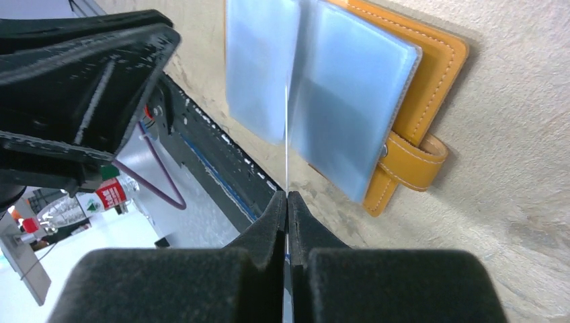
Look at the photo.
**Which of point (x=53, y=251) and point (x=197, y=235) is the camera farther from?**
The more distant is point (x=53, y=251).

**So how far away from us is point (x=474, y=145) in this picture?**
The depth is 0.122 metres.

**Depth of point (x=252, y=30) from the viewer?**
Roughly 0.176 metres.

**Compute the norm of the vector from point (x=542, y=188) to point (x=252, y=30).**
It comes to 0.163 metres.

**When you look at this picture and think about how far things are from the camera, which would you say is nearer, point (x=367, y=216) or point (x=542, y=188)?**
Point (x=542, y=188) is in front.

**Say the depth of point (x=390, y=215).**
0.171 metres or so.

